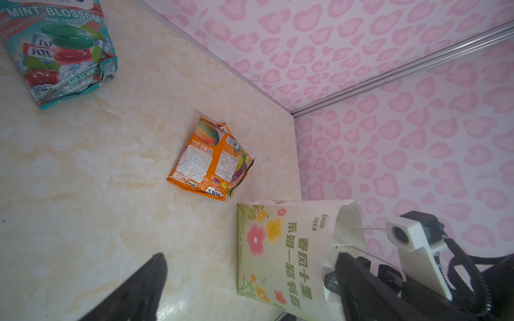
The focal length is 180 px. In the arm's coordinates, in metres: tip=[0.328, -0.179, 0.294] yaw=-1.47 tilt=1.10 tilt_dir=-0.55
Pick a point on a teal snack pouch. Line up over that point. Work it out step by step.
Teal snack pouch: pixel (56, 39)
Where the gripper would land: (100, 239)
Error right in the image ≈ -0.106 m
Error up in the image ≈ 0.241 m
Image right, in the arm's axes = (cos(yaw), sin(yaw)) = (cos(-1.47), sin(-1.47)) = (0.101, -0.995)
Image up, in the arm's axes = (-sin(yaw), cos(yaw)) = (0.995, 0.101)
Move = error right × image right + error up × image up = -0.106 × (0.101, -0.995) + 0.241 × (0.995, 0.101) = (0.229, 0.130) m
Goal = tip + move = (0.328, -0.179) + (0.229, 0.130) = (0.557, -0.049) m
Length of the move = √(0.229² + 0.130²) = 0.263 m
Lined up to begin with (within 0.02 m)? 0.263 ≥ 0.02, so no
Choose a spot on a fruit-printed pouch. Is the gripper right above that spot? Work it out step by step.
Fruit-printed pouch: pixel (215, 164)
Where the gripper would land: (100, 239)
Error right in the image ≈ 0.168 m
Error up in the image ≈ 0.140 m
Image right, in the arm's axes = (cos(yaw), sin(yaw)) = (cos(-1.47), sin(-1.47)) = (0.101, -0.995)
Image up, in the arm's axes = (-sin(yaw), cos(yaw)) = (0.995, 0.101)
Move = error right × image right + error up × image up = 0.168 × (0.101, -0.995) + 0.140 × (0.995, 0.101) = (0.156, -0.153) m
Goal = tip + move = (0.328, -0.179) + (0.156, -0.153) = (0.484, -0.332) m
Length of the move = √(0.156² + (-0.153)²) = 0.219 m
Lined up (within 0.02 m)? 0.219 ≥ 0.02, so no
